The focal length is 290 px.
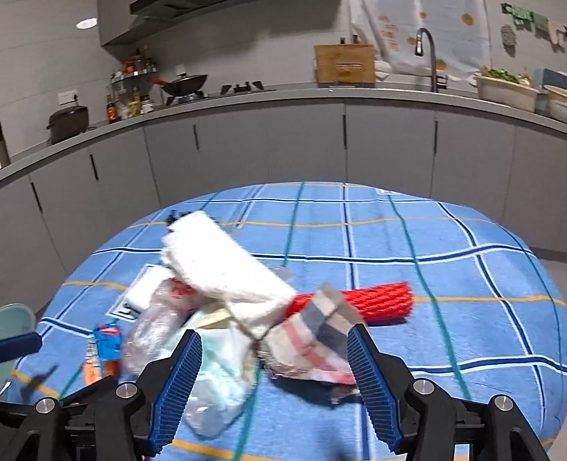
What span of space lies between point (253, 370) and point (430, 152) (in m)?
1.339

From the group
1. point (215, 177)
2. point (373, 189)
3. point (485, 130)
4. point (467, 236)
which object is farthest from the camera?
point (215, 177)

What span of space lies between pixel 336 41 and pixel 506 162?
123.1 cm

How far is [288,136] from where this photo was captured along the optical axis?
142.9cm

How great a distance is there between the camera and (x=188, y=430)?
0.156 m

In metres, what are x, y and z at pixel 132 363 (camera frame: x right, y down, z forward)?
(-0.112, 0.097, 0.182)

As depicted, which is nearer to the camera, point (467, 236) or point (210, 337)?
point (210, 337)

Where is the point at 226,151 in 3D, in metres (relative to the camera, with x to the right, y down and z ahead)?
(-0.313, -0.445, 1.576)

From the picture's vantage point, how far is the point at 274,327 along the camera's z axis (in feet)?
0.673

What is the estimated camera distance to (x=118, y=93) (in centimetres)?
192.2

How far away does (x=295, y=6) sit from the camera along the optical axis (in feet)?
5.050

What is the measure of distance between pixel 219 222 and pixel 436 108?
3.878 feet

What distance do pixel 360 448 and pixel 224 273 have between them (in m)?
0.153

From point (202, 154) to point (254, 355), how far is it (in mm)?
1592

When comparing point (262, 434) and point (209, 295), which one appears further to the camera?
point (209, 295)

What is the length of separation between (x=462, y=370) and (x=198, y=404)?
19.1 cm

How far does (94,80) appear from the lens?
171.5 centimetres

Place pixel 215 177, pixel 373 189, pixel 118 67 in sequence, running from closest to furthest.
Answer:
1. pixel 373 189
2. pixel 215 177
3. pixel 118 67

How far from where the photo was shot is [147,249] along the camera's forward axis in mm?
379

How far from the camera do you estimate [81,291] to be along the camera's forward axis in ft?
0.972

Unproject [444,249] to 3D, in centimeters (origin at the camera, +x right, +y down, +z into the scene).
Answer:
(19.5, 2.0, 31.9)

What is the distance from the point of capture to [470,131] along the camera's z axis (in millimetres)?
1106

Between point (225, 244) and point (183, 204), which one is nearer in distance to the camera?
point (225, 244)
